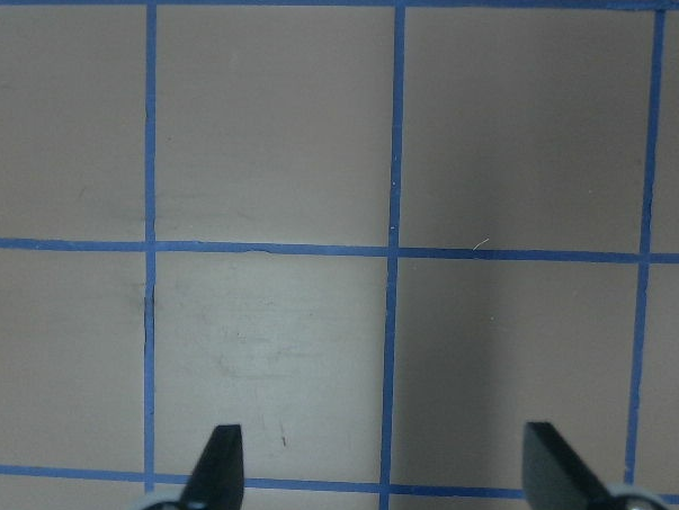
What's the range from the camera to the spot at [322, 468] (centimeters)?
52.6 centimeters
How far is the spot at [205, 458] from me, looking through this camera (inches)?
5.0 inches
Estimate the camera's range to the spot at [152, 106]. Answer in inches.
20.1 inches
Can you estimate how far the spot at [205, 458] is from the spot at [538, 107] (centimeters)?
46.9 centimeters
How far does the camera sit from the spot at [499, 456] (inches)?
20.4 inches
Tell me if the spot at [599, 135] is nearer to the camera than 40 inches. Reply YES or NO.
YES
